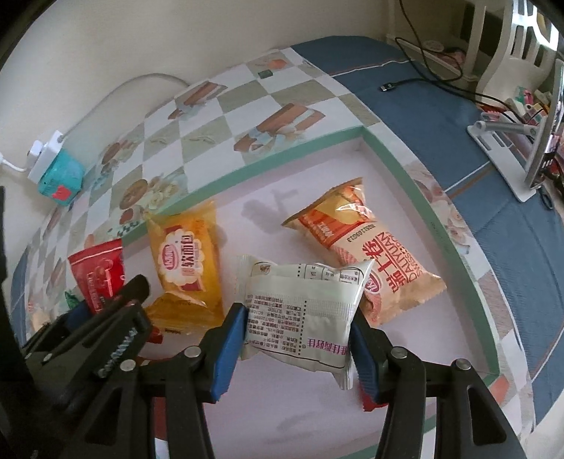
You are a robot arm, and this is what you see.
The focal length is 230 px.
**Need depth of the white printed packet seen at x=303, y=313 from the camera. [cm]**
approximately 10.0 cm

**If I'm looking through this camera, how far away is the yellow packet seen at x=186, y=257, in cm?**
approximately 14.6 cm

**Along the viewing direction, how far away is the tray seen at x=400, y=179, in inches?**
approximately 6.4 in

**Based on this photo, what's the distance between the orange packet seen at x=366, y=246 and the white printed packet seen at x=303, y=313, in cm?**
approximately 5.4 cm

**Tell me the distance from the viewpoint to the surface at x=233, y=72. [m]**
approximately 0.321 m

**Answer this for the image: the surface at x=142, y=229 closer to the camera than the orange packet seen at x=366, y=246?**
no

